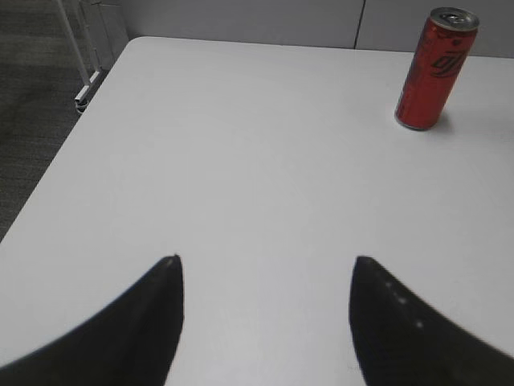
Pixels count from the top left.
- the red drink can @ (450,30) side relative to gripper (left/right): right
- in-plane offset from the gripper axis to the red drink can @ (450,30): 8.0 inches right / 3.0 inches up
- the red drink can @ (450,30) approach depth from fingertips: 14.1 inches
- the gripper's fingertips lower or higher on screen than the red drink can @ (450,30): lower
